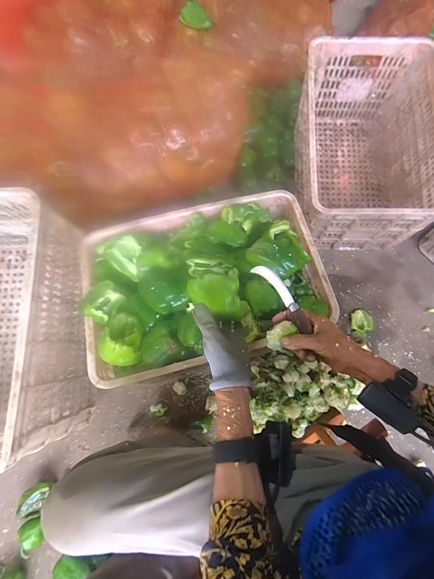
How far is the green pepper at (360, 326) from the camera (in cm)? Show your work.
Opposite edges: (361, 308), (361, 340)
Real span ≈ 10.0 cm
Span in the image = 340 - 308 = 32 px
Focal length ≈ 280 px
Depth = focal length × real span / span in the image = 280 × 10.0 / 32 = 87.5 cm
